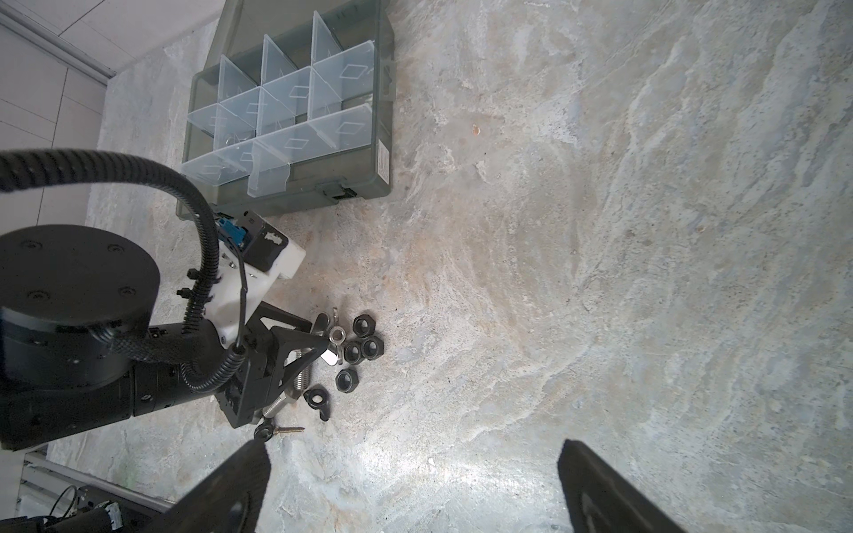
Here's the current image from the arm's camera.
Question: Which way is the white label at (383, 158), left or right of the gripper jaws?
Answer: Left

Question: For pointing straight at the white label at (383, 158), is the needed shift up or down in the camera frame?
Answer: Up

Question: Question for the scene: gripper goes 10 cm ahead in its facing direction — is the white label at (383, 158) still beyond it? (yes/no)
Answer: Yes

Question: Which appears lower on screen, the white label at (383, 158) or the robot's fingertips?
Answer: The robot's fingertips

